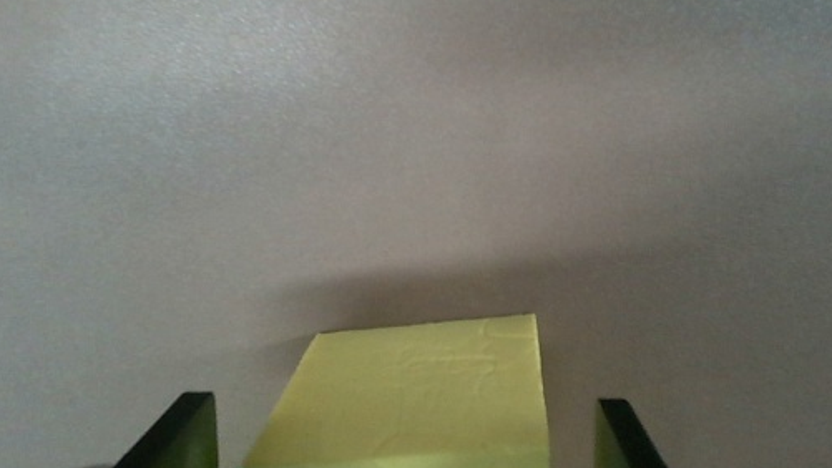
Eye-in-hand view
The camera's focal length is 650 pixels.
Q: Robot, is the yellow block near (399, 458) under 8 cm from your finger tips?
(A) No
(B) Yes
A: B
